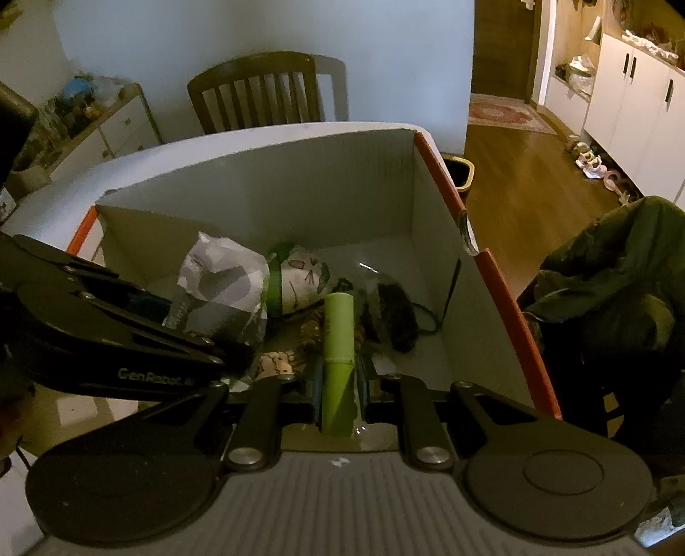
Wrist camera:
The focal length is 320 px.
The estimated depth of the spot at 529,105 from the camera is 216.1 centimetres.
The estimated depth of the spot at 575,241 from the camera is 47.5 centimetres.
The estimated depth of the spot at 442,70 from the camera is 91.6 centimetres.
